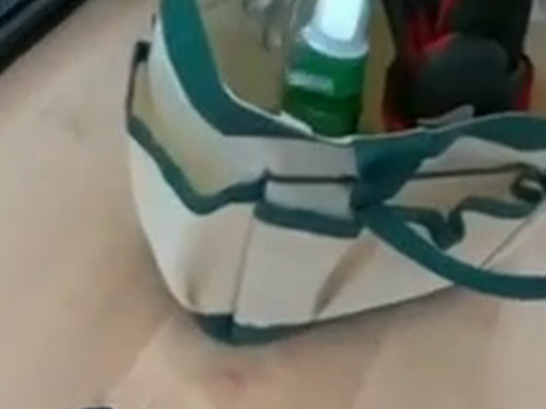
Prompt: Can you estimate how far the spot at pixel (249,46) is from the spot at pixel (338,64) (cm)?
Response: 5.7

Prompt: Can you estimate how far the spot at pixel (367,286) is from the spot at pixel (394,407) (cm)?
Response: 5.7

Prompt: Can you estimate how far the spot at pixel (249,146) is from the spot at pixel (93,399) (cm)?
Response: 13.8

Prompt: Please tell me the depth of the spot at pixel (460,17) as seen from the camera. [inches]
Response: 13.0

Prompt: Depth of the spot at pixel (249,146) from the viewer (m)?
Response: 0.294

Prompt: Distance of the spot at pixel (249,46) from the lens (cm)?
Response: 38.5

